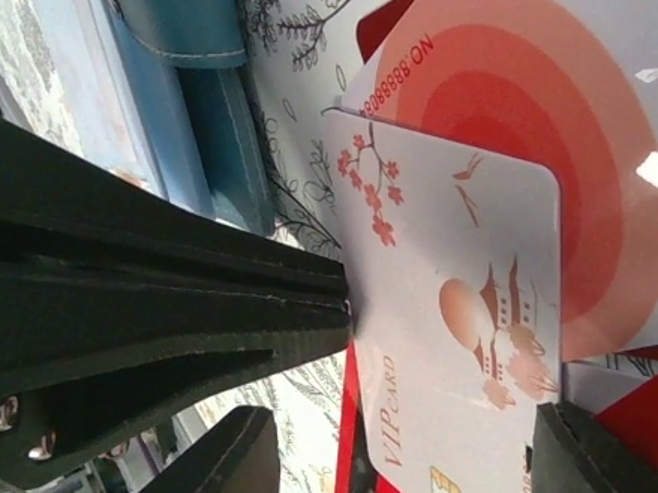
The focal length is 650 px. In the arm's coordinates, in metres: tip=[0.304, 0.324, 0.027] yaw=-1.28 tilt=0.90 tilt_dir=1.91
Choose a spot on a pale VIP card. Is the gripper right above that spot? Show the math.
Pale VIP card: pixel (447, 207)
Going straight down, the gripper lands at: (494, 388)
Error right in the image ≈ -0.012 m
Error up in the image ≈ 0.027 m
Image right, in the arm's axes = (cos(yaw), sin(yaw)) = (cos(-1.28), sin(-1.28)) = (0.287, -0.958)
Image up, in the arm's axes = (-sin(yaw), cos(yaw)) = (0.958, 0.287)
Move = error right × image right + error up × image up = -0.012 × (0.287, -0.958) + 0.027 × (0.958, 0.287) = (0.022, 0.019) m
Target = tip + move = (0.304, 0.324) + (0.022, 0.019) = (0.326, 0.343) m
Length of the move = √(0.022² + 0.019²) = 0.029 m
Lined up (within 0.02 m)? 0.029 ≥ 0.02, so no
